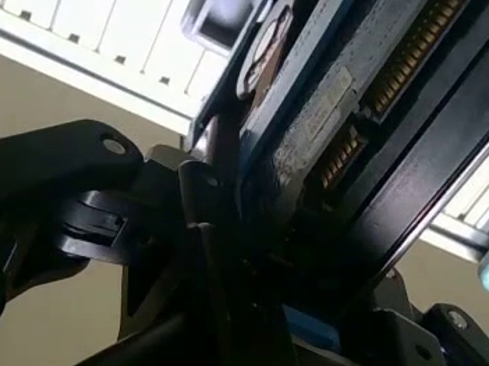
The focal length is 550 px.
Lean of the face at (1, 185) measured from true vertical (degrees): 1
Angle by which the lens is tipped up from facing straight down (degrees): 29
